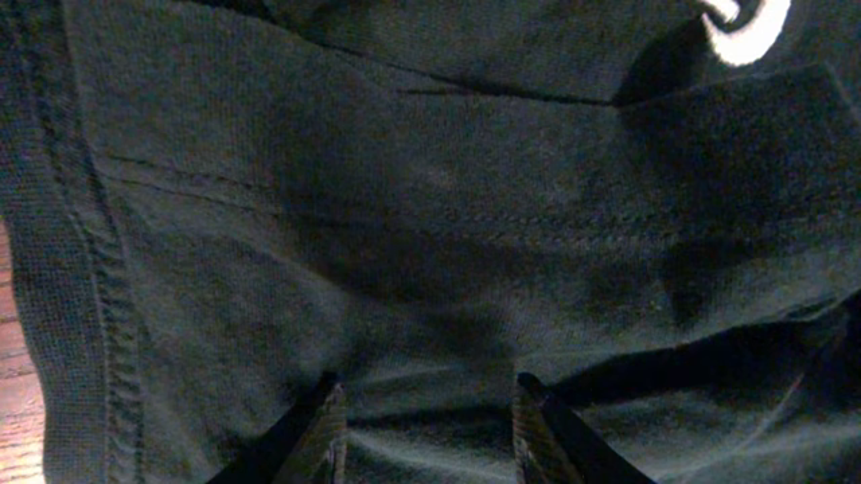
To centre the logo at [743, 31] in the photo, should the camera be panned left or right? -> right
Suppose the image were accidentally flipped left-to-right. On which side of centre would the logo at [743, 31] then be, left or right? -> left
